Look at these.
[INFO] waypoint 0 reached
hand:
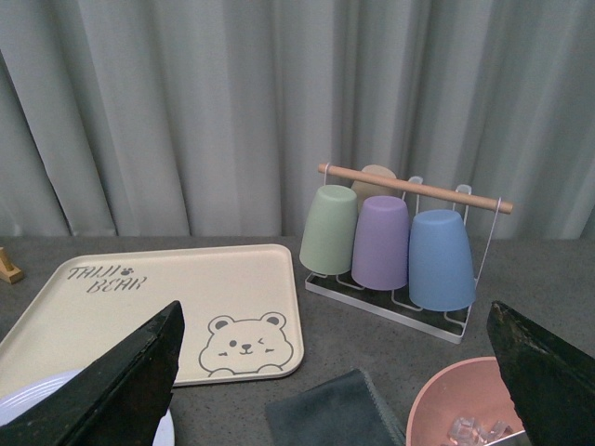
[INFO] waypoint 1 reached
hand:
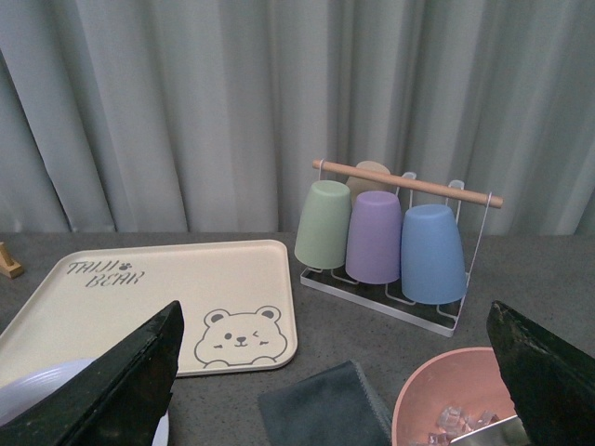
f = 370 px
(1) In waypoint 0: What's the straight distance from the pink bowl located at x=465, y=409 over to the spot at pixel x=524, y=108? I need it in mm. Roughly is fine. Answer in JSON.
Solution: {"value_mm": 490}
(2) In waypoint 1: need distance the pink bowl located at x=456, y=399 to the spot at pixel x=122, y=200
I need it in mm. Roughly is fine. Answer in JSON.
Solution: {"value_mm": 623}
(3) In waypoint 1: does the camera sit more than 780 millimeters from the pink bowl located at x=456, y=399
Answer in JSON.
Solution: {"value": false}
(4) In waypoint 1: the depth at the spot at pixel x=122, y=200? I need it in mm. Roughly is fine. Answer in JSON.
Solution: {"value_mm": 686}
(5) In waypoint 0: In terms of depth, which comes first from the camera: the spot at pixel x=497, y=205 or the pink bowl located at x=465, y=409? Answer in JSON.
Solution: {"value": "pink bowl located at x=465, y=409"}
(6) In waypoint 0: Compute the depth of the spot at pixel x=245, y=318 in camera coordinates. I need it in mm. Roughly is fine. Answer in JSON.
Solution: {"value_mm": 509}
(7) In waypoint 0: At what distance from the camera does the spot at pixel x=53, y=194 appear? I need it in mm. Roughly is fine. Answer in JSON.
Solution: {"value_mm": 663}
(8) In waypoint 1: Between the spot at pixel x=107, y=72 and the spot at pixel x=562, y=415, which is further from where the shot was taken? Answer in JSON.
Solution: {"value": "spot at pixel x=107, y=72"}
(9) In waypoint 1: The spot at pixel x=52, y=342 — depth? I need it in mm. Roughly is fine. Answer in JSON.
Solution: {"value_mm": 477}
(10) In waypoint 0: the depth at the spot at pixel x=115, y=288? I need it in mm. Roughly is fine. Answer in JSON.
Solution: {"value_mm": 572}
